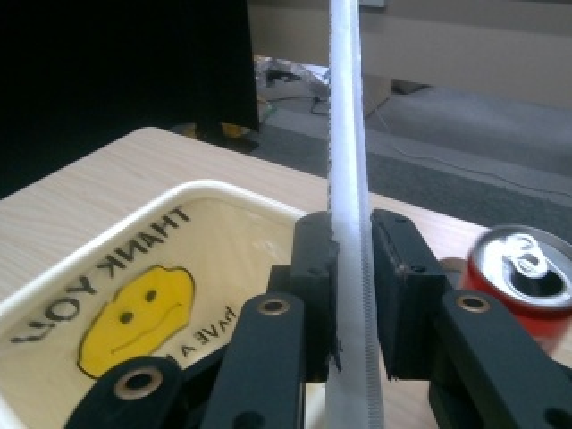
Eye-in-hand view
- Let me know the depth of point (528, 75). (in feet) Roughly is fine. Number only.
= 4
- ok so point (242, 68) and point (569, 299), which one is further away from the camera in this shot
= point (242, 68)
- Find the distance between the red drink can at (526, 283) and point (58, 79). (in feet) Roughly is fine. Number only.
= 4
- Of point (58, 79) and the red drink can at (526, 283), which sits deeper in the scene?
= point (58, 79)
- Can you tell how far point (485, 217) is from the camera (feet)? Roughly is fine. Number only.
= 4
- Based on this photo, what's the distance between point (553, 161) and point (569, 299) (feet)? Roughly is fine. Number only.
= 6
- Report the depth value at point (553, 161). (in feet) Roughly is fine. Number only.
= 5
